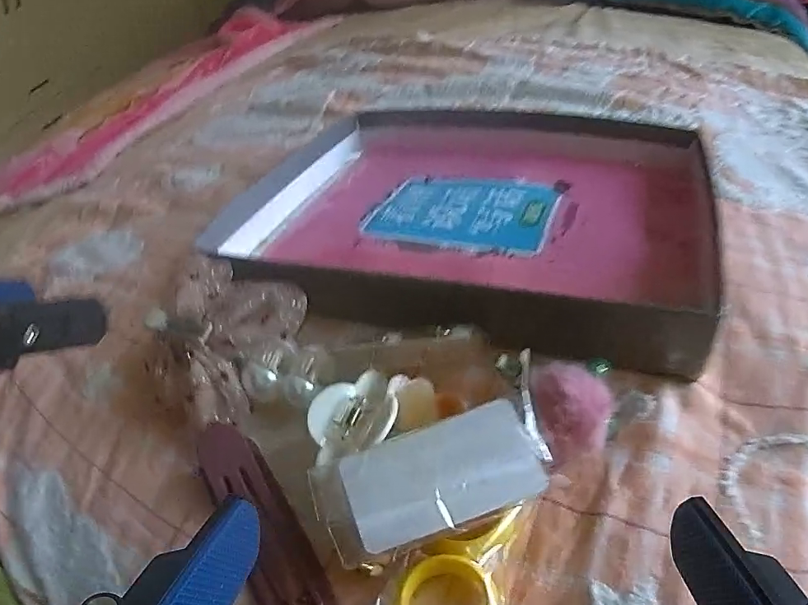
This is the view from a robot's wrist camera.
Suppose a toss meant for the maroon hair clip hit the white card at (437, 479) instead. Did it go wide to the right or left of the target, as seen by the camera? right
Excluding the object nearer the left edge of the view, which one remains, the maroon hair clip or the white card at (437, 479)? the white card
